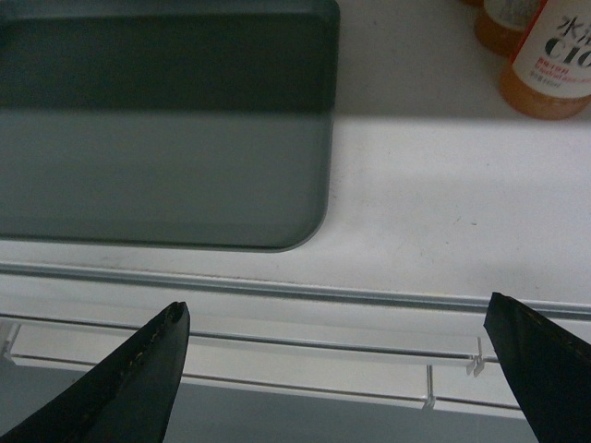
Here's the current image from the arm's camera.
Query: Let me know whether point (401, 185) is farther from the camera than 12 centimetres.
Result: yes
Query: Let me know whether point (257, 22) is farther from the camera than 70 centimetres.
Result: no
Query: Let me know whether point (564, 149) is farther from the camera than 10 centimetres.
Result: yes
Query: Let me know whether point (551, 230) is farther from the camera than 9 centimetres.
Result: yes
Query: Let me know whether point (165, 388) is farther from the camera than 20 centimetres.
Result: no
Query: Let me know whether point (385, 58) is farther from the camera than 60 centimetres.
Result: no
